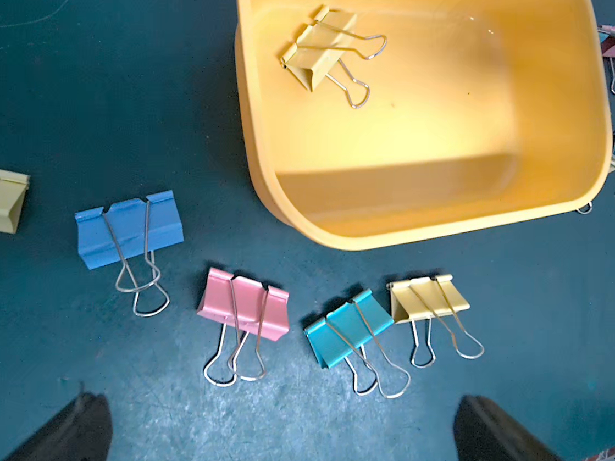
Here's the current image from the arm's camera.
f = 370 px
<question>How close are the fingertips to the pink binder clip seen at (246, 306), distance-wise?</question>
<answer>117 millimetres.</answer>
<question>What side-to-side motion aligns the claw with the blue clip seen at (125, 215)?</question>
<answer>85 millimetres left.</answer>
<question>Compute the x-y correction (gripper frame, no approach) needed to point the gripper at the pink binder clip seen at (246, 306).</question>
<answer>21 millimetres left; 54 millimetres down.</answer>
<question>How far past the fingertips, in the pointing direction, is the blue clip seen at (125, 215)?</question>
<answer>114 millimetres.</answer>
